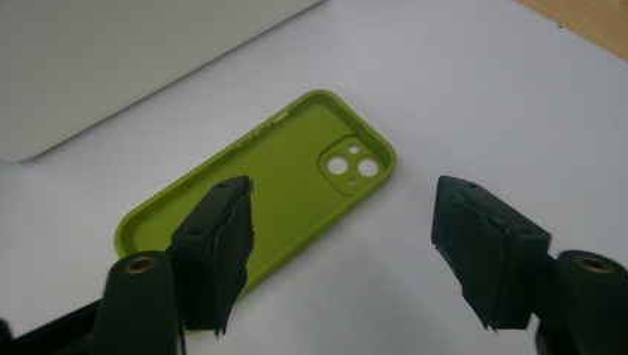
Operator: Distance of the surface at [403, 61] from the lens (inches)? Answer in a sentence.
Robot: Measured from the camera, the surface at [403, 61] is 9.0 in away.
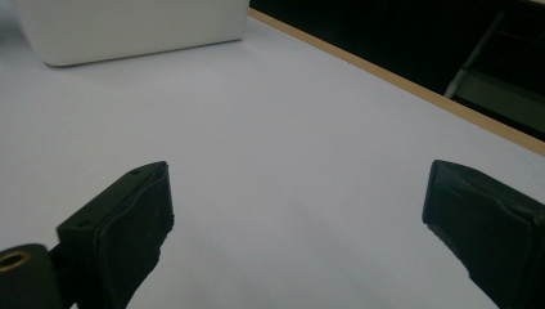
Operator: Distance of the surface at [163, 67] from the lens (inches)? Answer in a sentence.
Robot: Measured from the camera, the surface at [163, 67] is 13.0 in away.
